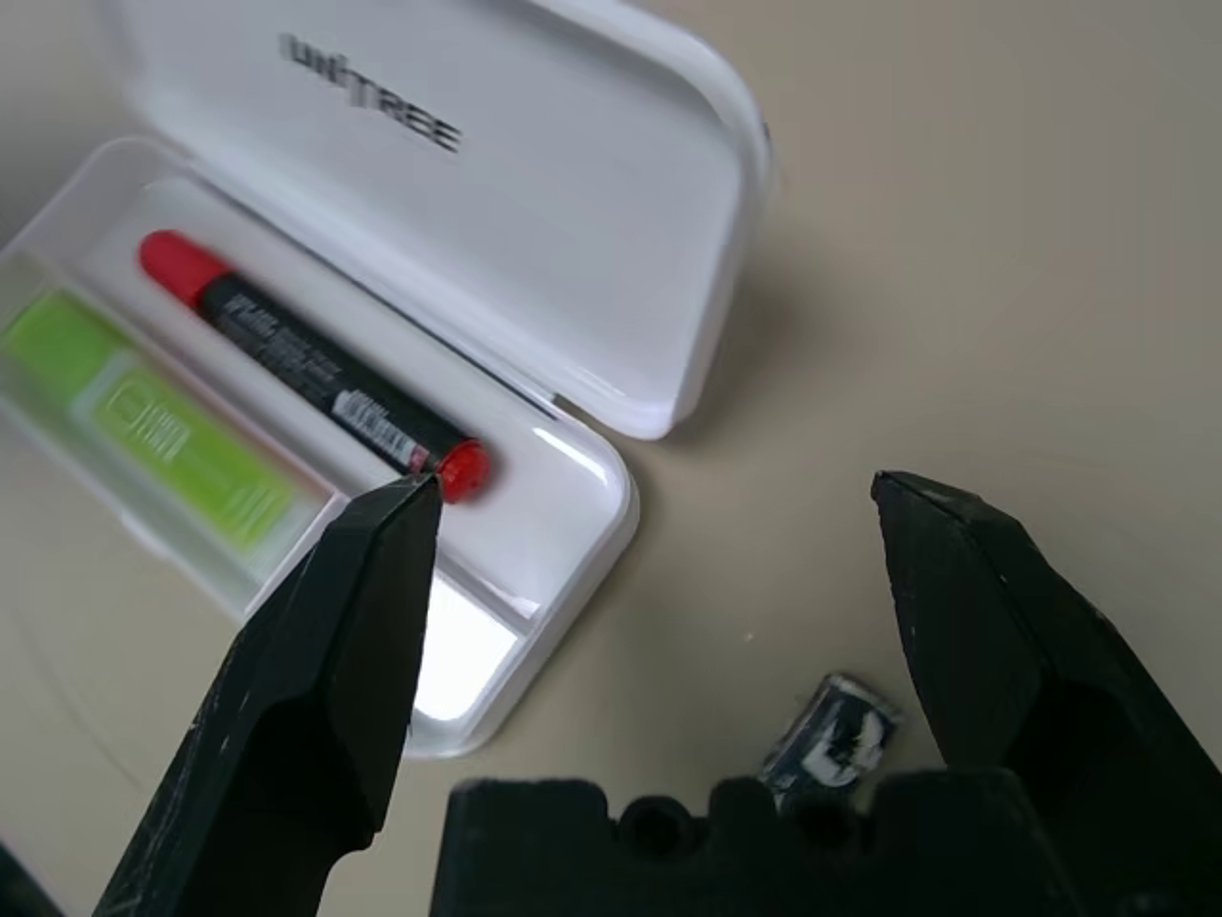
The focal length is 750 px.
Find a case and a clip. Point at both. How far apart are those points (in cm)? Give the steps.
Case: at (575, 532), depth ≈ 18.4 cm
Clip: at (831, 736), depth ≈ 16.6 cm
Offset across the image ≈ 7.2 cm
Depth offset = 18.4 - 16.6 = 1.8 cm
Total distance = sqrt(offset across the image^2 + depth offset^2) = sqrt(7.2^2 + 1.8^2) = 7.4 cm
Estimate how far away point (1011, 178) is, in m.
0.200
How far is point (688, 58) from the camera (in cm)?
11.9
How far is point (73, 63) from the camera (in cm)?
25.3
